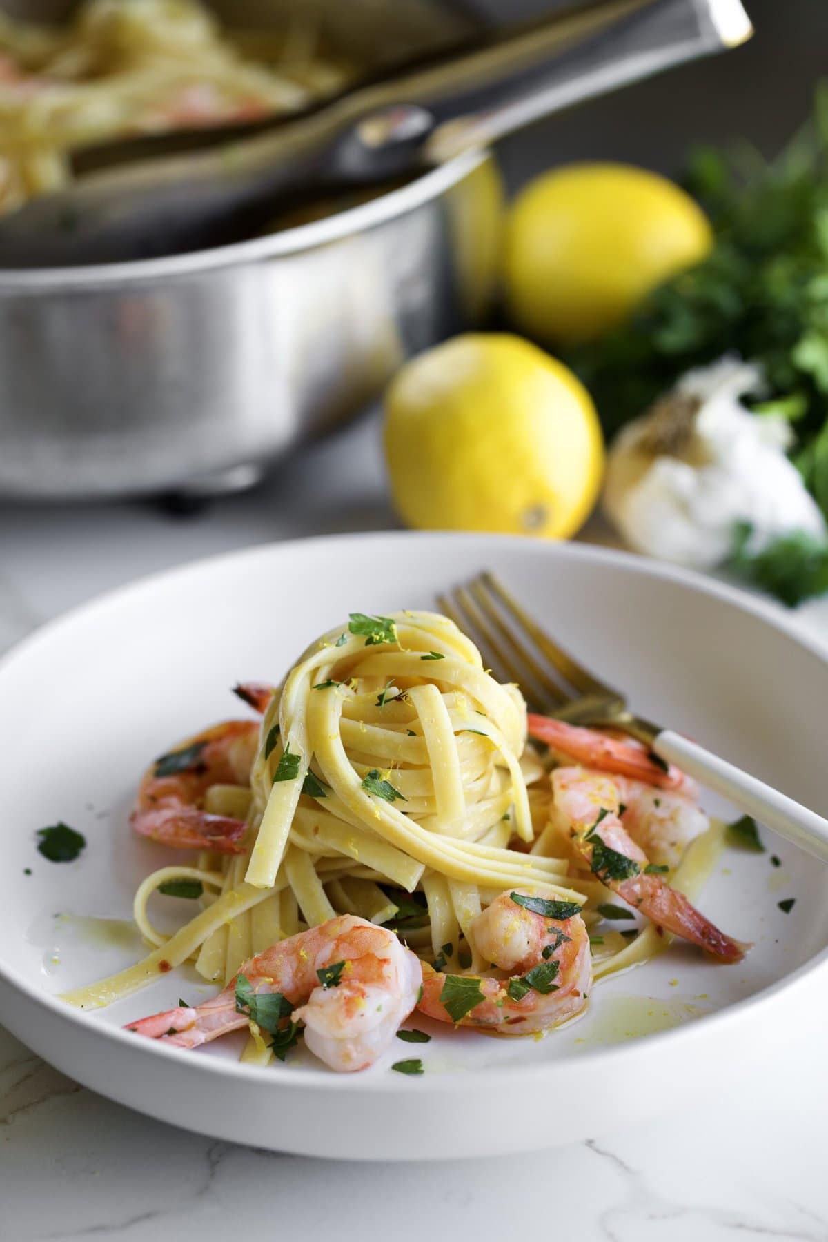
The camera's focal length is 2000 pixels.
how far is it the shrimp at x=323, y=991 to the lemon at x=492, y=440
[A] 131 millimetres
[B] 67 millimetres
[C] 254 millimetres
[C]
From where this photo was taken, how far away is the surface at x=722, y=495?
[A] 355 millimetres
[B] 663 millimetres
[B]
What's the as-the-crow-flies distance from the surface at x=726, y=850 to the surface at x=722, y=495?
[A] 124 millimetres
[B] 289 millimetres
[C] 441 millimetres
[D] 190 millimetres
[D]
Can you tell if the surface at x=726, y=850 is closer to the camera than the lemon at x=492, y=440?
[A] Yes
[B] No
[A]
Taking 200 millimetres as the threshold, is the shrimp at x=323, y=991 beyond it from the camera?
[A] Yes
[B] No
[A]
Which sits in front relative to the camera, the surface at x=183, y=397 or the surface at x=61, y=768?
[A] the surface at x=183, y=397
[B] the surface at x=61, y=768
[B]
